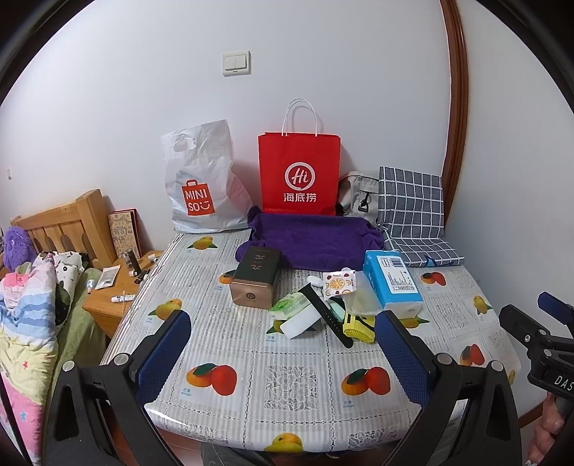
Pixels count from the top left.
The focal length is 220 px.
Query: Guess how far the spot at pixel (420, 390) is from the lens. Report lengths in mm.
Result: 58 millimetres.
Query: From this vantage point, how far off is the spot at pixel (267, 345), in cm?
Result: 34.9 centimetres.
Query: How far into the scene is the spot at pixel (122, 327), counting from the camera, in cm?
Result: 34.6 centimetres.
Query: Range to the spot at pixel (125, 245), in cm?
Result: 79.3 centimetres.
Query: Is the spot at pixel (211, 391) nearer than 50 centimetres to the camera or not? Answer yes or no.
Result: Yes.
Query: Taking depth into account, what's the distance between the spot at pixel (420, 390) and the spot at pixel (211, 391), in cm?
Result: 31.6 centimetres.
